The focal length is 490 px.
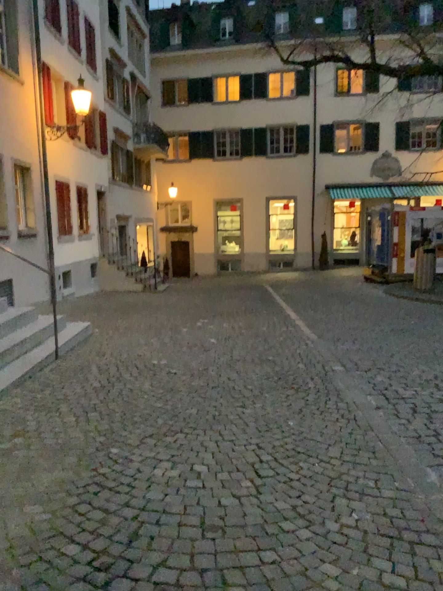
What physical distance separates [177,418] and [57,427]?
36.4 inches

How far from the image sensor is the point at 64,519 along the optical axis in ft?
8.07

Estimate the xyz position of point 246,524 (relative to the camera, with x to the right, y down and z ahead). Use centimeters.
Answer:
(13, 119, 250)

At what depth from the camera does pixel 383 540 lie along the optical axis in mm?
2443

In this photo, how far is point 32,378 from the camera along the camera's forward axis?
484cm

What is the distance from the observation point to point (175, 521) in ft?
8.13

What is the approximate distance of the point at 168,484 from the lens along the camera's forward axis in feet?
9.37

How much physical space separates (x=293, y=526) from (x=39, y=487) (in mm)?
1426

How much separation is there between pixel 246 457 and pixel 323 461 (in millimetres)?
508

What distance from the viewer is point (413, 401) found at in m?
4.42

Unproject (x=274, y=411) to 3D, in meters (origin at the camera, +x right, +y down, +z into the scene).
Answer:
(0.46, 1.05, 4.22)

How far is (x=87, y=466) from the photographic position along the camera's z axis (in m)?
3.06

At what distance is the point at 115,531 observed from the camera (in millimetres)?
2379

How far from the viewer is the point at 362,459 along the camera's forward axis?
11.0 ft

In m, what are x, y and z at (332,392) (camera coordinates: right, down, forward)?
(1.07, 0.99, 4.72)
